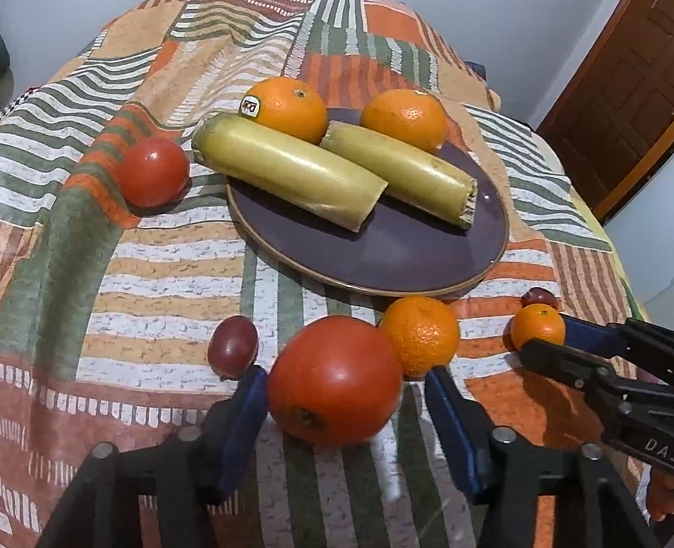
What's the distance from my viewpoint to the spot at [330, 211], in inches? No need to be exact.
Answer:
Approx. 7 in
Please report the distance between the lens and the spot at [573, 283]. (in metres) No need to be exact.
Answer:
Approx. 0.21 m
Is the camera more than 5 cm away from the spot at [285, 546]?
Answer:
Yes
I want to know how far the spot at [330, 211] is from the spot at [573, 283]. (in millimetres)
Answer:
Approx. 210 mm
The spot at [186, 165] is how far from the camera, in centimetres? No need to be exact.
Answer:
Approx. 18 cm
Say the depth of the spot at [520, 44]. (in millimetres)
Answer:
Approx. 1198 mm
